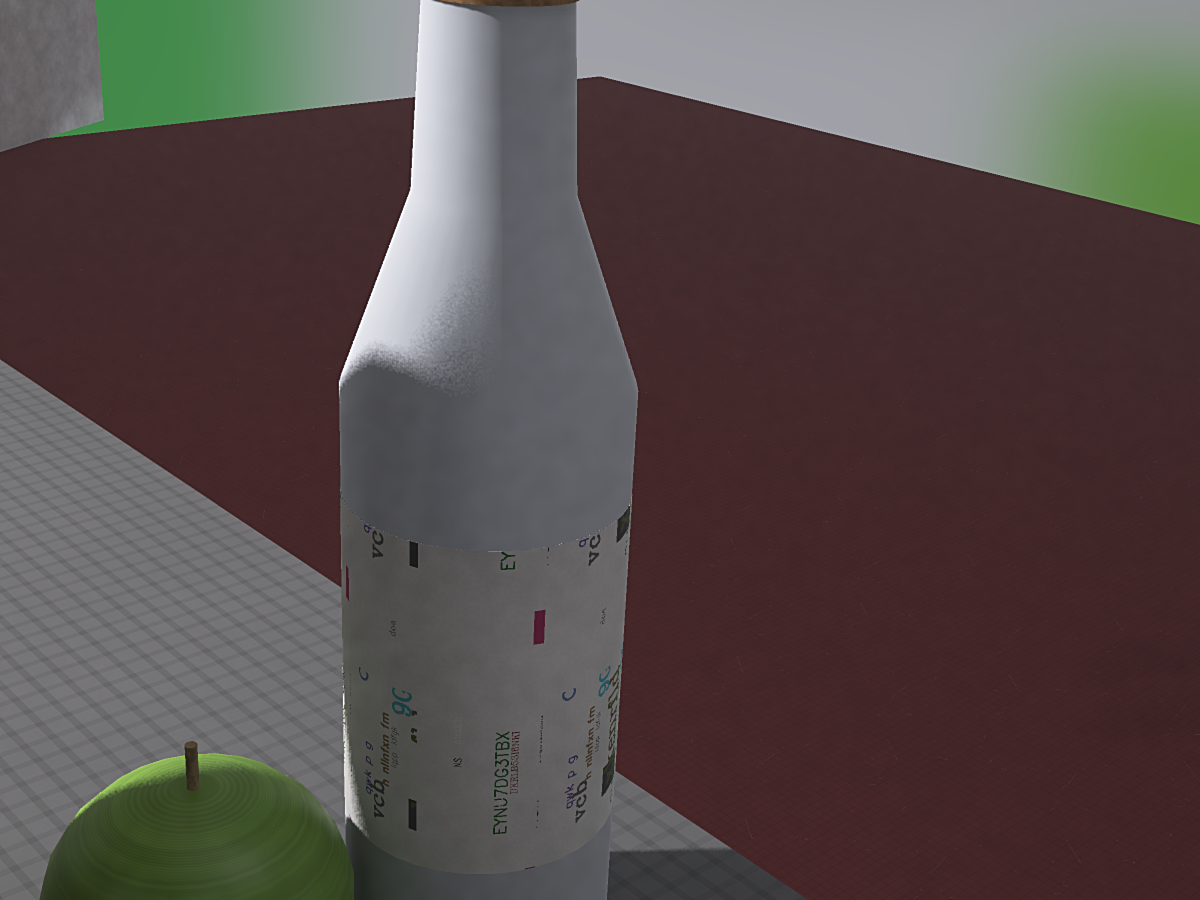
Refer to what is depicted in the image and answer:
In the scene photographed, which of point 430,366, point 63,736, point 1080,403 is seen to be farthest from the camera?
point 1080,403

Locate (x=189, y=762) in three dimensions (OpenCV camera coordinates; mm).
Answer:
(-82, 62, 327)

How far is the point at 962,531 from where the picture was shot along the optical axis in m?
2.683

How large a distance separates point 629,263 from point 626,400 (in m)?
3.730

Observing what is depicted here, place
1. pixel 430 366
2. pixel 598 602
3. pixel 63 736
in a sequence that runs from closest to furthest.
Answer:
pixel 430 366 < pixel 598 602 < pixel 63 736

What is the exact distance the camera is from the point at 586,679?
0.333 m

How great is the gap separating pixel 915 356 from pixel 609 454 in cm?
324.1

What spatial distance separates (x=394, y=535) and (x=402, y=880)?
80mm

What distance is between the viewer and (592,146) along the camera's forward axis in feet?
17.115

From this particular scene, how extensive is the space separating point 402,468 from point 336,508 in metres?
2.373

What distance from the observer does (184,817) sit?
322 mm

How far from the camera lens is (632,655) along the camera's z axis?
225.8 centimetres

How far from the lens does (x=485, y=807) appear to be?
333 mm

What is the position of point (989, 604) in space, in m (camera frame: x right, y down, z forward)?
(0.584, 0.232, 2.450)

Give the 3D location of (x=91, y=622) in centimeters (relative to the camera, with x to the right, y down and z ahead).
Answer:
(-15.8, 5.4, 50.8)

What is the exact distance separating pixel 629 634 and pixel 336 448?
800mm

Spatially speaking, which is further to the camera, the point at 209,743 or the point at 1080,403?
the point at 1080,403

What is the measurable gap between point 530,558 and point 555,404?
31 mm

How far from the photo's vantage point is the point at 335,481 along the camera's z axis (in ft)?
9.003

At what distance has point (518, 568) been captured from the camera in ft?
1.027

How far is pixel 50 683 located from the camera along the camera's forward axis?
0.474 meters

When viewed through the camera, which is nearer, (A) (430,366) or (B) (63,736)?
(A) (430,366)

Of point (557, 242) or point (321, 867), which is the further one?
point (321, 867)
